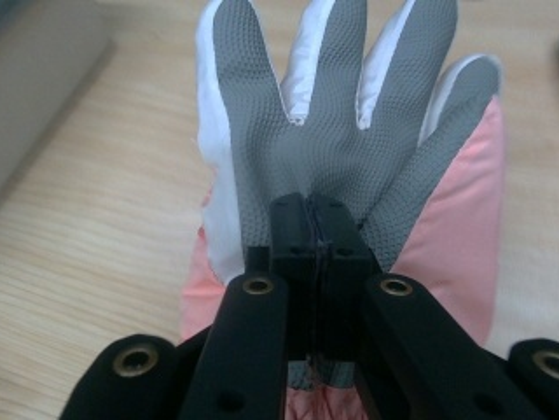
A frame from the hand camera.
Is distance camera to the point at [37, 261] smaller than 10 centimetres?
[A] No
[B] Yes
A
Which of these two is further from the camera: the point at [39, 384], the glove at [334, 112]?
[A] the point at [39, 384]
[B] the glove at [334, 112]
A
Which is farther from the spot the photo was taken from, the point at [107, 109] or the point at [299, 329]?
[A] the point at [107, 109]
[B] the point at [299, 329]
A
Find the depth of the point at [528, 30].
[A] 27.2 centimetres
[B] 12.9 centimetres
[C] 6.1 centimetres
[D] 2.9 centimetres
A
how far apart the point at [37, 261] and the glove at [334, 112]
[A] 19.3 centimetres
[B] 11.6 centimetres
A
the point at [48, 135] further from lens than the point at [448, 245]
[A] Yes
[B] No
A
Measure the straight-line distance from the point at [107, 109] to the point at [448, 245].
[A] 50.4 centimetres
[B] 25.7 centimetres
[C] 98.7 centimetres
B
